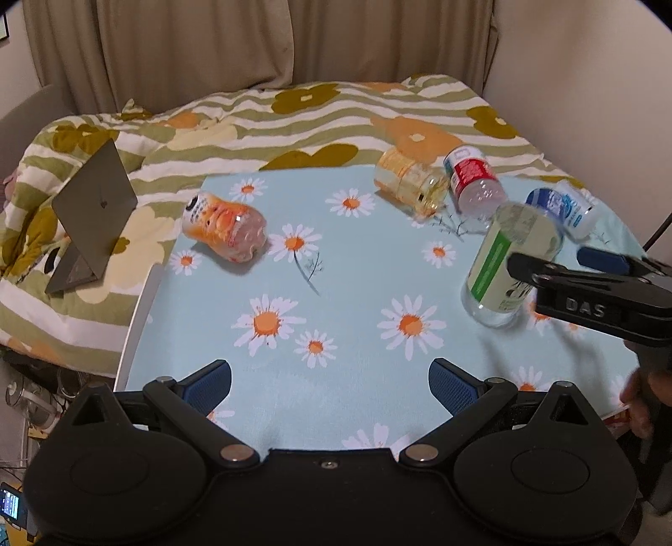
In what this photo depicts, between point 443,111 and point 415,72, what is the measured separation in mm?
531

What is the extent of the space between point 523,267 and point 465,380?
0.109 meters

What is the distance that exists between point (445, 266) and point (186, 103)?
1485 millimetres

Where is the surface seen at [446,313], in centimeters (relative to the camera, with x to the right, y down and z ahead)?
(11.2, 2.1, 28.6)

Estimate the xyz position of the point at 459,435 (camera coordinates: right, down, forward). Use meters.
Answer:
(0.032, 0.035, 0.066)

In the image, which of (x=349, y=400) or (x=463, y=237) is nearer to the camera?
(x=349, y=400)

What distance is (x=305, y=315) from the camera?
288 mm

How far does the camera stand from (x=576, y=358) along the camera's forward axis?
0.247 m

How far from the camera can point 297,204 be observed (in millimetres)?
382

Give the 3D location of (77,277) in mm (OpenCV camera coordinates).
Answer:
(-570, -31, 541)

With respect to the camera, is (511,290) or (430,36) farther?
(430,36)

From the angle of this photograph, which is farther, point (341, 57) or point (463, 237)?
point (341, 57)

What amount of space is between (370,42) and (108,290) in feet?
4.698

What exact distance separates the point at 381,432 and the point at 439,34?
169.1 centimetres

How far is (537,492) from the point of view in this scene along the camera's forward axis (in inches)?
1.61

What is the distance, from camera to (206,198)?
1.013 ft

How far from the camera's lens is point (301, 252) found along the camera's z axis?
1.093ft

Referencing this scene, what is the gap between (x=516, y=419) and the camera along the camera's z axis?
8.5 cm

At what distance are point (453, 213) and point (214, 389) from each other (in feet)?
1.155

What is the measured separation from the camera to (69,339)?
540 mm

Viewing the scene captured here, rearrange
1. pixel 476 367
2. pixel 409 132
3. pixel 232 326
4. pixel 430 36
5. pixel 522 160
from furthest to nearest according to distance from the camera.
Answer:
pixel 430 36 → pixel 409 132 → pixel 522 160 → pixel 232 326 → pixel 476 367

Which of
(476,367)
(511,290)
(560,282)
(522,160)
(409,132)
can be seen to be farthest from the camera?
(409,132)

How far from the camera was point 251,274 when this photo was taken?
0.317 m
